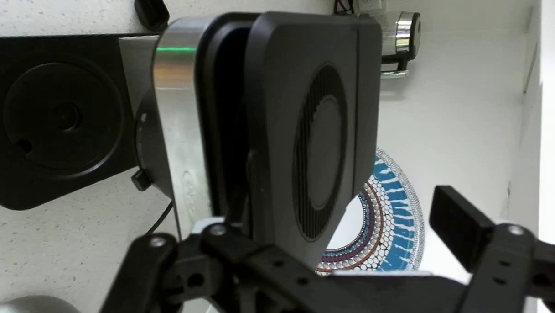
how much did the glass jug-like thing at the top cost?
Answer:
Can't tell from a photo.
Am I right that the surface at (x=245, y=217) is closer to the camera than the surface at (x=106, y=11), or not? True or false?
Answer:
True
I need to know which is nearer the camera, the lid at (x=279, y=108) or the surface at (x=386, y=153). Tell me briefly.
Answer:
The closer one is the lid at (x=279, y=108).
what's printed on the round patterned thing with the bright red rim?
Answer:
Its rim isn't bright red, it's mostly blue and white with a dotted, ringed pattern.
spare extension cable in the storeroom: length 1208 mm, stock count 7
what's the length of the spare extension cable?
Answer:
The spare extension cable is 1208 mm long.
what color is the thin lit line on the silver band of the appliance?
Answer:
The thin line is green.
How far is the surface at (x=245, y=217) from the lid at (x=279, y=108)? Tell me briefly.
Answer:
It's about 59 millimeters.
